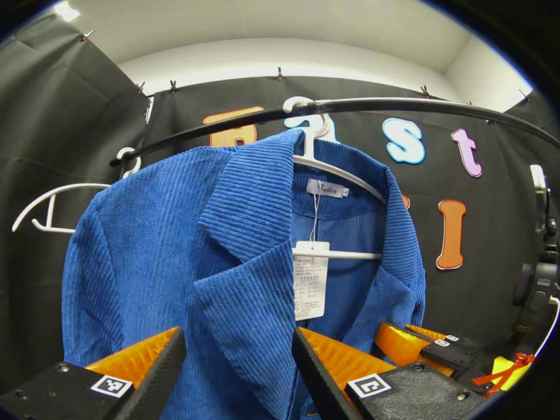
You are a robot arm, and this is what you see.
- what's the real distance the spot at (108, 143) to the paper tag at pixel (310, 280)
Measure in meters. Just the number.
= 0.871
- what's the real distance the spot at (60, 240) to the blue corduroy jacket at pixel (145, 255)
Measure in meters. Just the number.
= 0.590
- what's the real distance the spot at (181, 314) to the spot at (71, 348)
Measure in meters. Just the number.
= 0.103
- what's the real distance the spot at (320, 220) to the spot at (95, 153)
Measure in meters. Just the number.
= 0.791
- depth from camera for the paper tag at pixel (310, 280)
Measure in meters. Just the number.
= 0.206
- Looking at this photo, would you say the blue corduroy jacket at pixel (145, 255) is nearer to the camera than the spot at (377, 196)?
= Yes.
